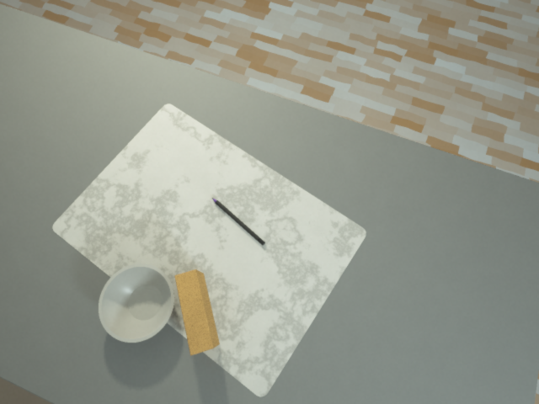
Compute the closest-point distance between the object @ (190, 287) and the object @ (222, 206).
around 0.094 metres
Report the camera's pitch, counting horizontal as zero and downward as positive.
around 72°
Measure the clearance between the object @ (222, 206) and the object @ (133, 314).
around 0.134 metres
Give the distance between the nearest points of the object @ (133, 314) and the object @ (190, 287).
around 0.011 metres
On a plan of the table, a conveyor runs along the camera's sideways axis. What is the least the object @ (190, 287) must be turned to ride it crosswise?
around 15°
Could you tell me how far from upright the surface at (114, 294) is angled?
around 34°
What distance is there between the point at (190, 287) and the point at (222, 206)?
around 0.146 metres
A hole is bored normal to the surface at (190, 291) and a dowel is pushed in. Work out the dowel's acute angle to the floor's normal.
around 0°
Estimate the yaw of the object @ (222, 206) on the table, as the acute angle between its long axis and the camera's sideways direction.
around 42°
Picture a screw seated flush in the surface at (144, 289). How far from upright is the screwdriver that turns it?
around 1°
